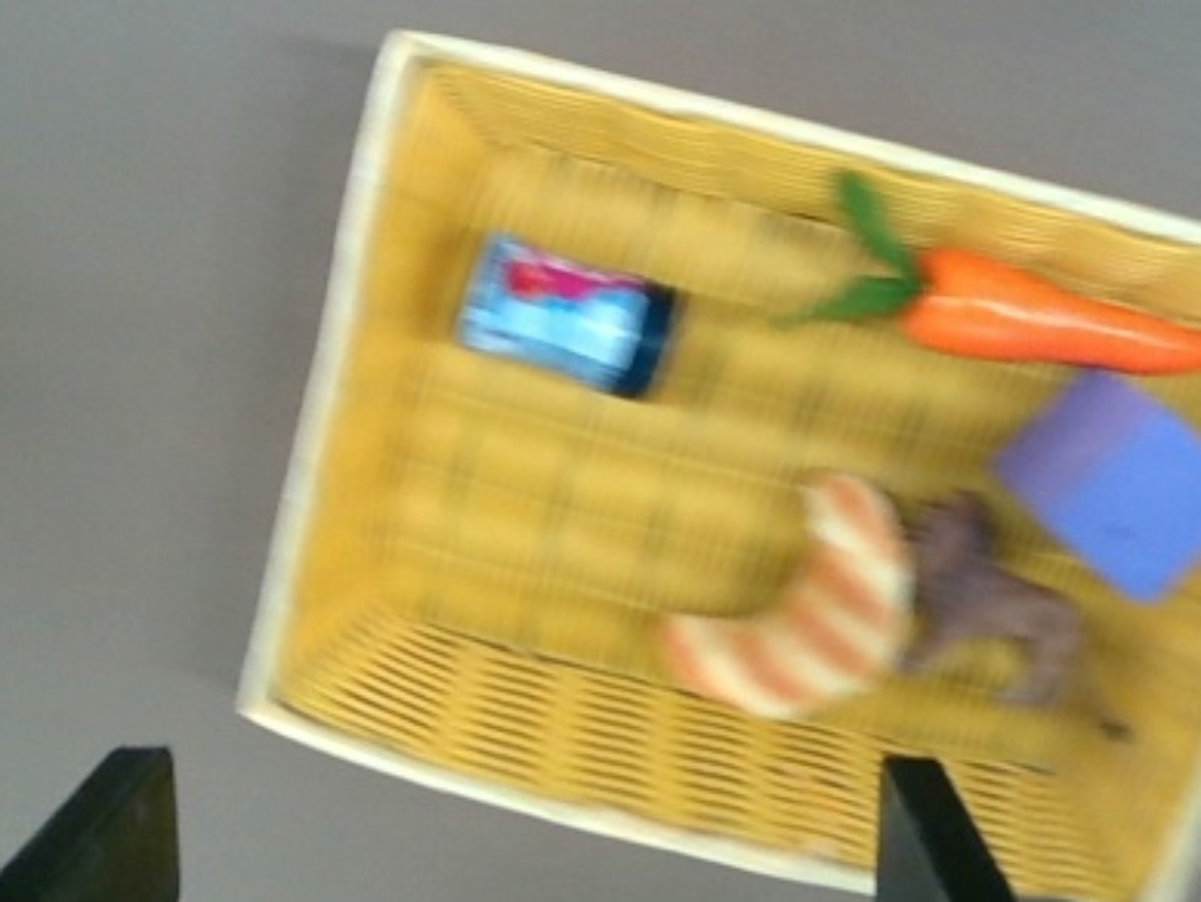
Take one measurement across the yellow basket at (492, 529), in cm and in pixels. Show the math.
Actual size ≈ 29.0 cm
Opposite edges: (736, 863), (913, 153)
Size in pixels = √((913 − 736)² + (863 − 153)²) = 732 px
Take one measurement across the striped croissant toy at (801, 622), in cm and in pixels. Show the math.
Actual size ≈ 10.4 cm
Opposite edges: (721, 699), (899, 529)
Size in pixels = √((899 − 721)² + (699 − 529)²) = 246 px
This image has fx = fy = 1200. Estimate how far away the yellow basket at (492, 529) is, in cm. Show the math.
Depth = focal length × actual size ÷ size in pixels = 1200 × 29.0 ÷ 732 = 47.5 cm
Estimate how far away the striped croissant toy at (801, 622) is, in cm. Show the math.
Depth = focal length × actual size ÷ size in pixels = 1200 × 10.4 ÷ 246 = 50.7 cm
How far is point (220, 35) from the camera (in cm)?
47.6
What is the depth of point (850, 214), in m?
0.46
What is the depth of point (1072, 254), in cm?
46.1
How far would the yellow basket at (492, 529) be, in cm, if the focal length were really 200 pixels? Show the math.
Depth = focal length × actual size ÷ size in pixels = 200 × 29.0 ÷ 732 = 7.9 cm
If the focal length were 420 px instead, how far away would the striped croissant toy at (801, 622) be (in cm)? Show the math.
Depth = focal length × actual size ÷ size in pixels = 420 × 10.4 ÷ 246 = 17.8 cm
